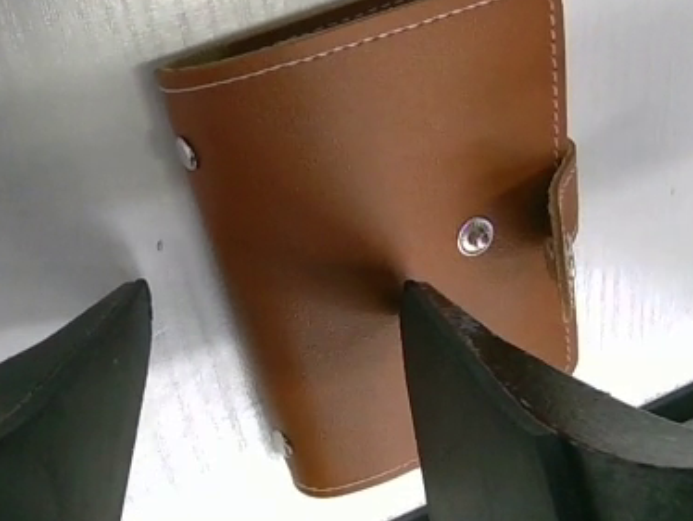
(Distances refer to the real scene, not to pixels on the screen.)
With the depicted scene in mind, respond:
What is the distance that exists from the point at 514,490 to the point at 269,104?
0.249 feet

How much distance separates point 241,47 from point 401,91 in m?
0.030

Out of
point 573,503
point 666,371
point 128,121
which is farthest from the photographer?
point 666,371

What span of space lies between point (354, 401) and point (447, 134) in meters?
0.063

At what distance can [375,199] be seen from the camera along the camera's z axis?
14.5cm

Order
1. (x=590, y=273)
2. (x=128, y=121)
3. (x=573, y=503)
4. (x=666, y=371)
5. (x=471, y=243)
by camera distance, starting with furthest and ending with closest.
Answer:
(x=666, y=371)
(x=590, y=273)
(x=471, y=243)
(x=128, y=121)
(x=573, y=503)

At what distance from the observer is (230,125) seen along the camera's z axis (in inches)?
5.16

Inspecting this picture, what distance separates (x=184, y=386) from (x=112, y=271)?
0.112ft

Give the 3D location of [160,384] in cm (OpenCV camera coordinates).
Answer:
(-4.0, 2.7, 16.2)

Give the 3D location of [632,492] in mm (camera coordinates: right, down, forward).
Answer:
(21, 16, 56)

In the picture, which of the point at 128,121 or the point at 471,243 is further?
the point at 471,243

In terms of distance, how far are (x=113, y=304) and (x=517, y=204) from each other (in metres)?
0.084

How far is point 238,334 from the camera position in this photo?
0.164 meters

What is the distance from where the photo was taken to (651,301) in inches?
7.93

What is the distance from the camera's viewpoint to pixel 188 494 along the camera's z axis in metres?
0.179

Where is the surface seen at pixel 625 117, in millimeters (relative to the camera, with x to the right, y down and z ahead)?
(62, -32, 169)

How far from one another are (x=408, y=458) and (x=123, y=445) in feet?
0.257

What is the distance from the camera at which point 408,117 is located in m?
0.140

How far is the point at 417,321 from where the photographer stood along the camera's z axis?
137 mm

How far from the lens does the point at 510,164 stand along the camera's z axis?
154mm

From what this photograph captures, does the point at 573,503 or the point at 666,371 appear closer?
the point at 573,503

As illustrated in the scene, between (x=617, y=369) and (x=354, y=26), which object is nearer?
(x=354, y=26)

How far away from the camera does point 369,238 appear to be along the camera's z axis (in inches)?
5.88
